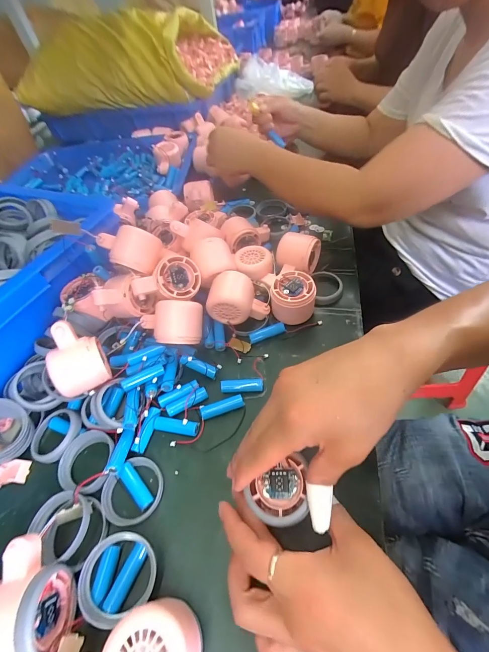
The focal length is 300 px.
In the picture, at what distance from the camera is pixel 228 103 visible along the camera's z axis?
999 mm

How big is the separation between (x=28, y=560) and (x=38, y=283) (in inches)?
10.79

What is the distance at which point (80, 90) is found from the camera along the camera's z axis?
83.2 cm

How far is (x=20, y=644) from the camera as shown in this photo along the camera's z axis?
0.20m

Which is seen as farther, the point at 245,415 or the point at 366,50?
the point at 366,50

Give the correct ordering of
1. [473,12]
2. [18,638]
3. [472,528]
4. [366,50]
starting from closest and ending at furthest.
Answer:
1. [18,638]
2. [472,528]
3. [473,12]
4. [366,50]

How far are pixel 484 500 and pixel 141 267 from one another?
0.51m

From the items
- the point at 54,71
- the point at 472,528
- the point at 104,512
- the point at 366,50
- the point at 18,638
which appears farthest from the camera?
the point at 366,50

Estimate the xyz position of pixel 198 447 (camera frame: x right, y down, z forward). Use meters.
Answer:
(-0.050, 0.133, 0.323)

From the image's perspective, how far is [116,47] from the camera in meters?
0.79

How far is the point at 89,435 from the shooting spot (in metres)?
0.32

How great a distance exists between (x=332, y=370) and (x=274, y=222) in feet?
1.34

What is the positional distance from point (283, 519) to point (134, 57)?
1083mm

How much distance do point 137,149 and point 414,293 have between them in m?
0.76

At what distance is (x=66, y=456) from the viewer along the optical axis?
12.32 inches

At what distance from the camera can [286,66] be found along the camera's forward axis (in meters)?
1.14

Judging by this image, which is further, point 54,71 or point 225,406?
point 54,71

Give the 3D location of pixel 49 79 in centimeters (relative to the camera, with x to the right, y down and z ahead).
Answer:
(-54.1, -68.3, 81.6)

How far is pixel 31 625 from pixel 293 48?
84.64 inches

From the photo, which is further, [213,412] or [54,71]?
[54,71]

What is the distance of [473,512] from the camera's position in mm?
357

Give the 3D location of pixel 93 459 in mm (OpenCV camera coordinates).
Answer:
(-168, 148, 329)

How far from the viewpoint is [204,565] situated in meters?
0.26
